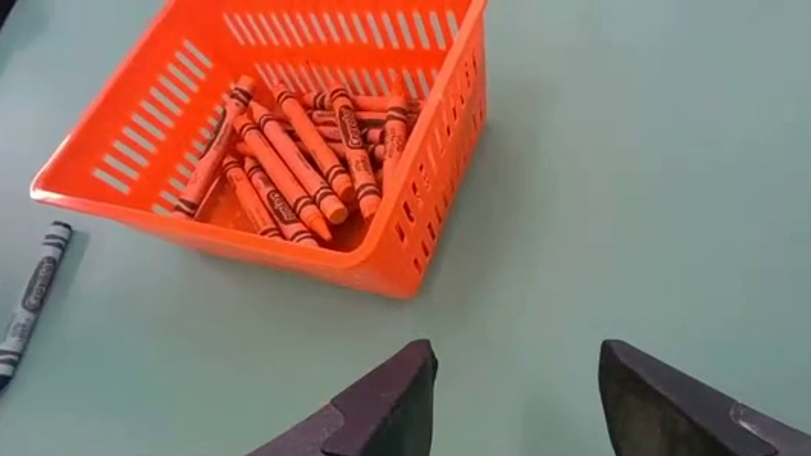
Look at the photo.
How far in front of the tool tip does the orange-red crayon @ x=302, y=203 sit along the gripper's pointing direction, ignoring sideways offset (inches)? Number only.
3.7
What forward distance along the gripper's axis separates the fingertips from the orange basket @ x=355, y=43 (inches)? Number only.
4.9
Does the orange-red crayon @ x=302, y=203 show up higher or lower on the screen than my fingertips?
higher
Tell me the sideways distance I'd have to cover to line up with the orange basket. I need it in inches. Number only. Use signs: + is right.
-2.3
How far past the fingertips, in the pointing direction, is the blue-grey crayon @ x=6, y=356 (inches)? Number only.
3.9
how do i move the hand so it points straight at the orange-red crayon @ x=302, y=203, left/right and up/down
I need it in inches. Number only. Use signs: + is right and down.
[-3.0, -0.7]
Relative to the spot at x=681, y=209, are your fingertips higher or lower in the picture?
lower
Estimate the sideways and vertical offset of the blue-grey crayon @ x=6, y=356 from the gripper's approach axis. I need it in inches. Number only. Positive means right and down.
[-8.7, 2.1]
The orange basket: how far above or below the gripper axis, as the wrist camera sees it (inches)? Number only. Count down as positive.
-3.0
